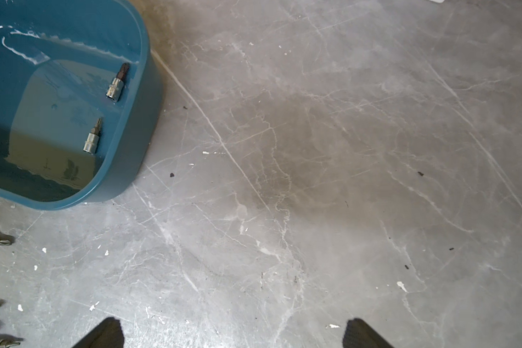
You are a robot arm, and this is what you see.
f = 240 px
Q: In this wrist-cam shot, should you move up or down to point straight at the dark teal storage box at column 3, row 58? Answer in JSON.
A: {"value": "up"}
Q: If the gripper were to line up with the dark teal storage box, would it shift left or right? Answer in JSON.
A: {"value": "left"}
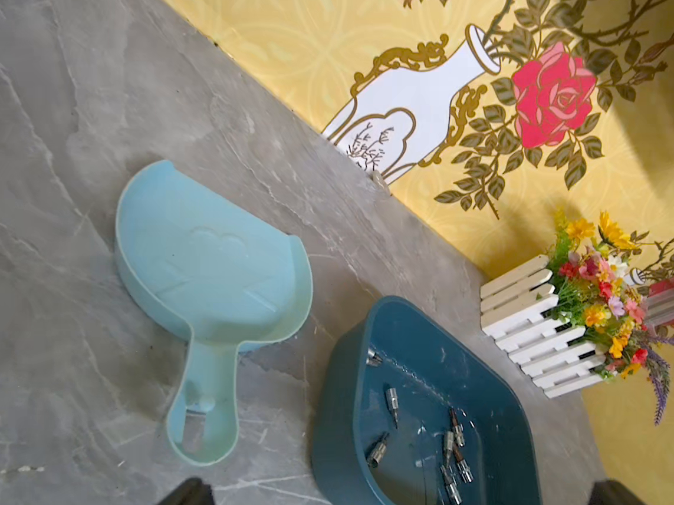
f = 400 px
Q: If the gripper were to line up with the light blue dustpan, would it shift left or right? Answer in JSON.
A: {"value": "left"}
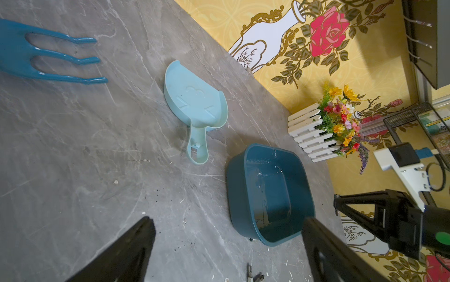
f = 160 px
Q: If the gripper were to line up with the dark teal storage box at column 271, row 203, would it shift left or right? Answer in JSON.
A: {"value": "right"}
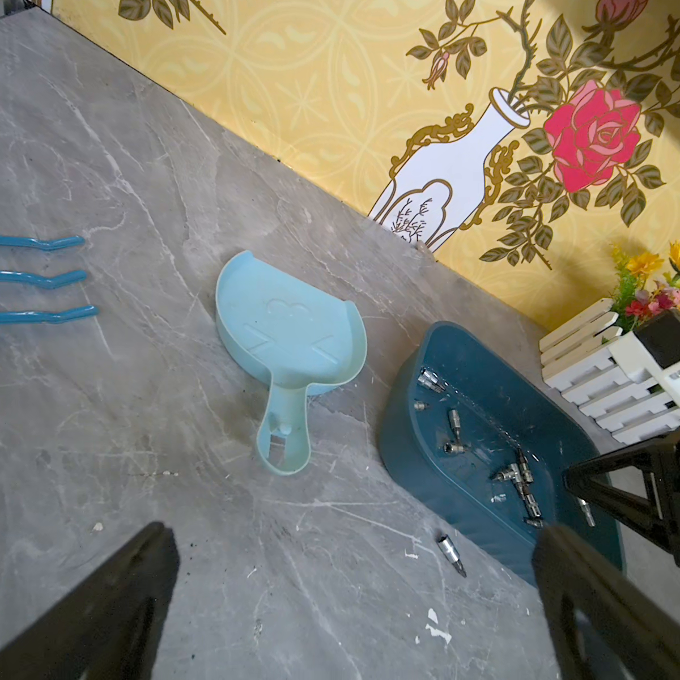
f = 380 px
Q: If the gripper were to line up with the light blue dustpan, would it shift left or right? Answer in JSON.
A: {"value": "left"}
